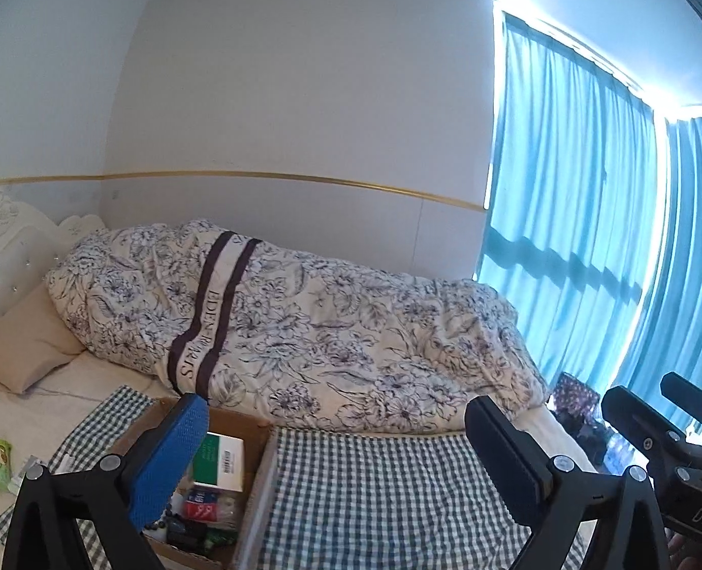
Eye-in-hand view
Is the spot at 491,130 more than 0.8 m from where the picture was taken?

Yep

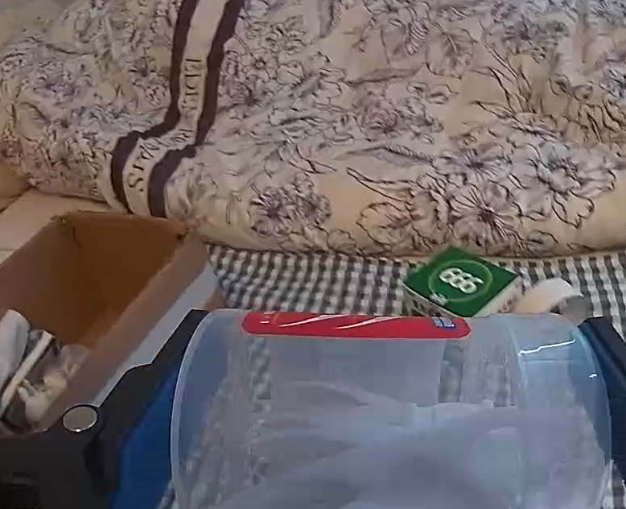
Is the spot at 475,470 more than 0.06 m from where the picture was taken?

Yep

